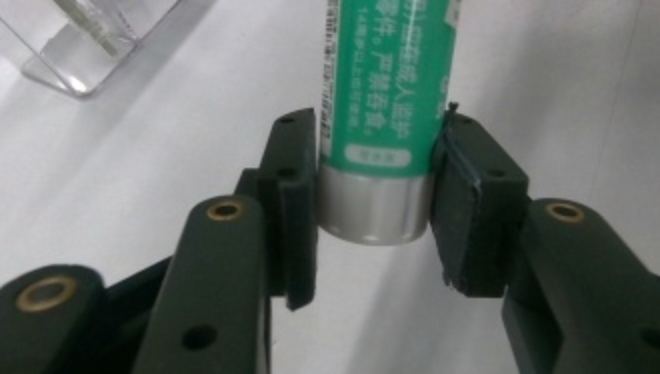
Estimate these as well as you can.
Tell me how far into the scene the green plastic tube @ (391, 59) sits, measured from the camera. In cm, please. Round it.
9 centimeters
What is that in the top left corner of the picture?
It is part of a clear plastic container or holder.
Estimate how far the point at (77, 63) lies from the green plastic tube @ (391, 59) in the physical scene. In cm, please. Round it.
19 centimeters
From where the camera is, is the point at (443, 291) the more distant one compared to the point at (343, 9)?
yes
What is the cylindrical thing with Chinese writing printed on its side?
It is a tube with a printed label, which looks like a glue stick.
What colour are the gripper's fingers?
Black, or very dark grey
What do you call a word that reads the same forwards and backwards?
It is called a palindrome.
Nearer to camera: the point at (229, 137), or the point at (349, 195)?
the point at (349, 195)
